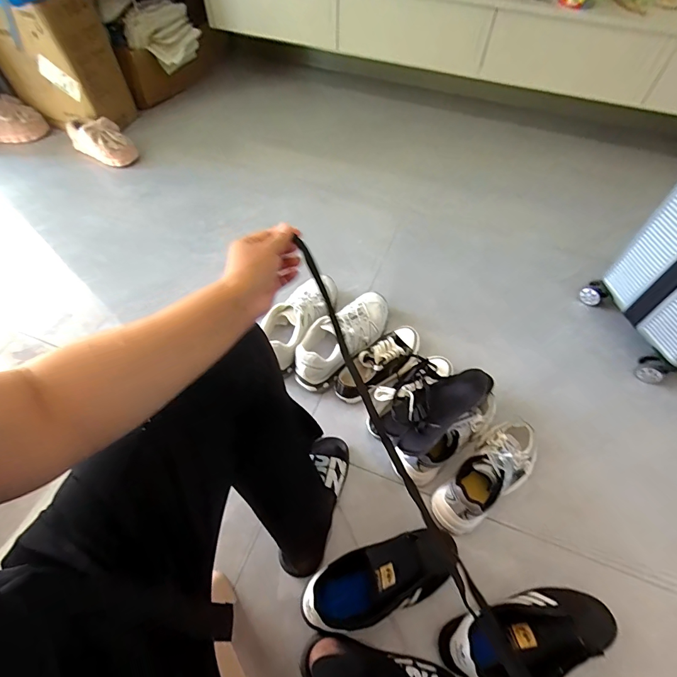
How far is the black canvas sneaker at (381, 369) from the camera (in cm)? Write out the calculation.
Edge pixels: (336, 395), (418, 335)
Physical size across the view ≈ 24.3 cm
Size in the image = √((418 - 336)² + (395 - 335)²) = 102 px
Focal length ≈ 390 px
Distance from the camera = focal length × physical size / size in the image = 390 × 24.3 / 102 = 92.9 cm
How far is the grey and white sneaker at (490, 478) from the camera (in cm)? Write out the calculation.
Edge pixels: (439, 524), (533, 430)
Physical size across the view ≈ 26.1 cm
Size in the image = √((533 - 439)² + (524 - 430)²) = 133 px
Distance from the camera = focal length × physical size / size in the image = 390 × 26.1 / 133 = 76.5 cm
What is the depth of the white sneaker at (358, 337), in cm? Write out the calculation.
Edge pixels: (295, 379), (383, 296)
Physical size across the view ≈ 29.2 cm
Size in the image = √((383 - 295)² + (379 - 296)²) = 121 px
Distance from the camera = focal length × physical size / size in the image = 390 × 29.2 / 121 = 94.1 cm
